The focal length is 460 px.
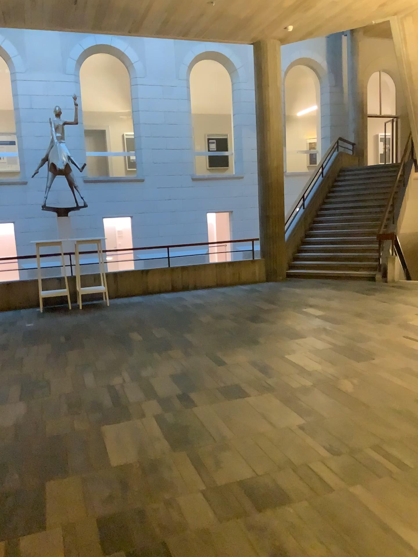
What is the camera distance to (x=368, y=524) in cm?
225

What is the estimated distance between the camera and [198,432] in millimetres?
3244

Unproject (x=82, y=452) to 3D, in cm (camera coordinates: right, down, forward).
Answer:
(-82, 119, 305)

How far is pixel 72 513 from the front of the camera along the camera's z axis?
2.44 m

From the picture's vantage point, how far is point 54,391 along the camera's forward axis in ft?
13.5

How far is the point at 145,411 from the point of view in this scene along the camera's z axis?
3.63 m

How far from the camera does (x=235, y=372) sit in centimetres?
439

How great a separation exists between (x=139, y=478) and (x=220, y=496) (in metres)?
0.51

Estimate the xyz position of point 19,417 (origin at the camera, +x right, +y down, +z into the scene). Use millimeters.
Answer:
(-1473, 1137, 3619)

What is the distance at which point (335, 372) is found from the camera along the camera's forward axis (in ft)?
14.0

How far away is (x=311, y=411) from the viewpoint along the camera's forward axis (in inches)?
138

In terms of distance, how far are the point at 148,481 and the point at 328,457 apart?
1.11 metres

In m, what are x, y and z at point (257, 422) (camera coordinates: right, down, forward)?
(0.36, 1.09, 3.37)

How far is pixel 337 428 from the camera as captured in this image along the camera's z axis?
10.6 ft

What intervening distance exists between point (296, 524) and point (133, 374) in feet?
8.16
